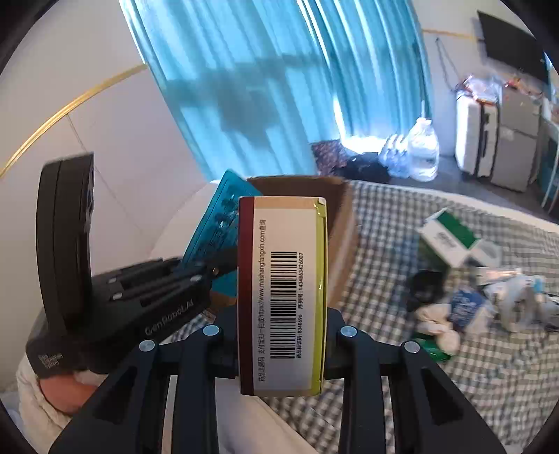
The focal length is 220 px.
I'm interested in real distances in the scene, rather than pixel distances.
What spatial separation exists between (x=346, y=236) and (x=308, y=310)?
24.8 centimetres

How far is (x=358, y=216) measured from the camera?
441 mm

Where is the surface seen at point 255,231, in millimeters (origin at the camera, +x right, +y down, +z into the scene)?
(-9, -1, 78)

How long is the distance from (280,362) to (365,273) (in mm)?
335

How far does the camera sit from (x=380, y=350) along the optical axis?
0.067m

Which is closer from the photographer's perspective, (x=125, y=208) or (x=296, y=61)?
(x=125, y=208)

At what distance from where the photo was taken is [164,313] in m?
0.087

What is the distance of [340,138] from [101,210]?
80.66 inches

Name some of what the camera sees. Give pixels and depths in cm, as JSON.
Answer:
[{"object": "green-and-white carton", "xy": [451, 238], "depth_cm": 25.5}, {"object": "maroon-and-white amoxicillin box", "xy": [283, 293], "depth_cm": 7.5}, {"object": "checked tablecloth", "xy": [402, 217], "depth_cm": 39.9}]

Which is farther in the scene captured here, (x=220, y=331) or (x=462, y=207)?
(x=462, y=207)

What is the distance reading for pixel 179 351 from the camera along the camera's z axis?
0.067 metres

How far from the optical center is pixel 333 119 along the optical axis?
1.767m

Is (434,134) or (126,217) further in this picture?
(434,134)

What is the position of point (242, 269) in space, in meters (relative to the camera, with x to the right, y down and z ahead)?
(-0.013, 0.013, 0.076)

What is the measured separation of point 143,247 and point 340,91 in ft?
6.546

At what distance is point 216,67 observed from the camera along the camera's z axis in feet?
2.376

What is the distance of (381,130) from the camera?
1.756 meters

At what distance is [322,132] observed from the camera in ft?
5.608
